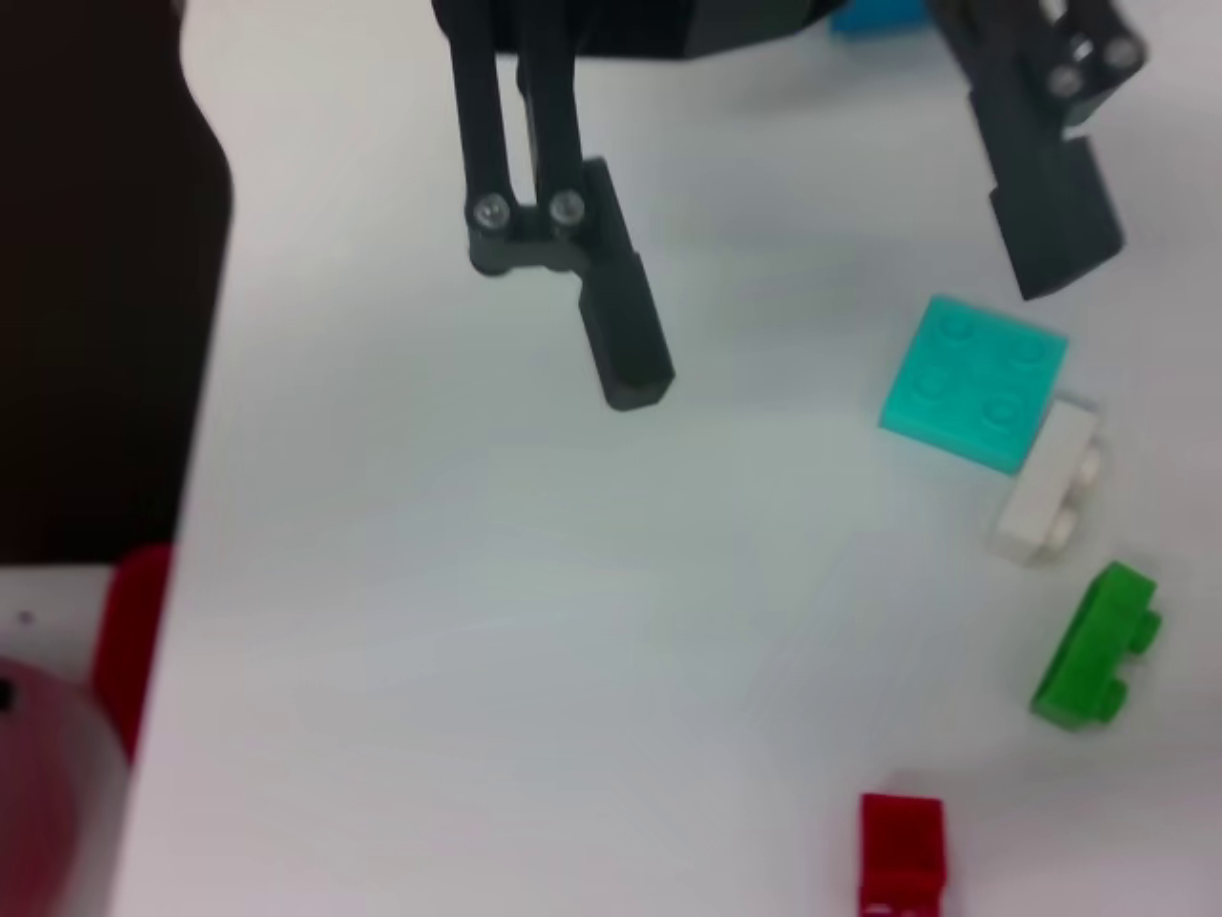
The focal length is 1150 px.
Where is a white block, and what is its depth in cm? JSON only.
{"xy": [1049, 490], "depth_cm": 24.4}
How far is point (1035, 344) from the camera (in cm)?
25.7
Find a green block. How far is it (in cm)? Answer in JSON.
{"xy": [1093, 644], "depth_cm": 22.9}
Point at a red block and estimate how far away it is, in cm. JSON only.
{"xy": [898, 849], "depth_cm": 22.7}
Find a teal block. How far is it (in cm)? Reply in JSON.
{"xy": [974, 383], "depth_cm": 25.6}
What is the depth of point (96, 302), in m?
0.697
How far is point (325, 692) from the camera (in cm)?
25.5
